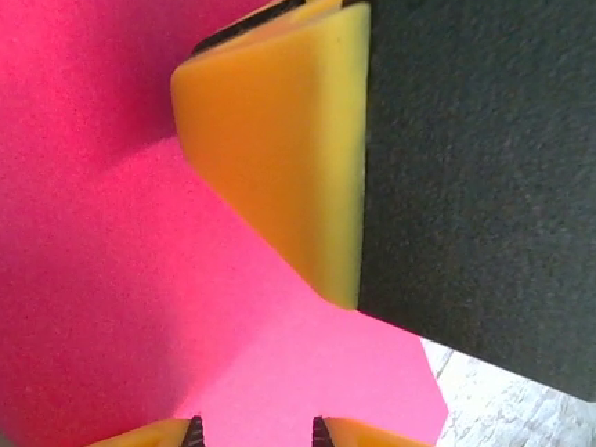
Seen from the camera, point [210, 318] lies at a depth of 0.103 meters.
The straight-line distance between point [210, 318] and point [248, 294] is 0.011 meters.
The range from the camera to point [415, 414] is 0.175 meters.
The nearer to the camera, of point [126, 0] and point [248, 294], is point [126, 0].
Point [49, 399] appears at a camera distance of 0.078 meters.
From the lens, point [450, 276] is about 0.062 meters away.
